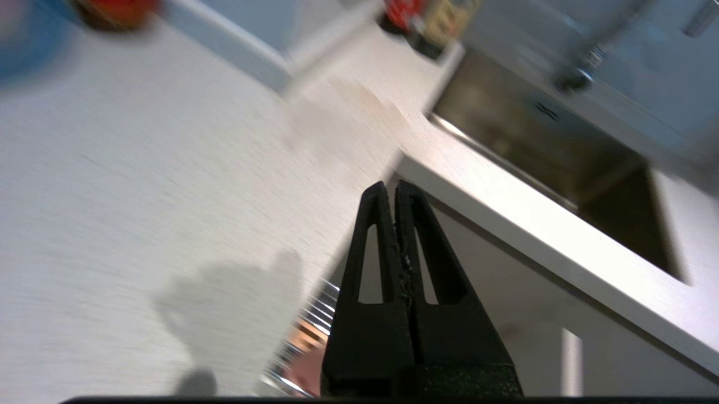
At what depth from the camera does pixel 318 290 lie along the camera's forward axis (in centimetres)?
30.7

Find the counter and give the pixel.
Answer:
(141,197)
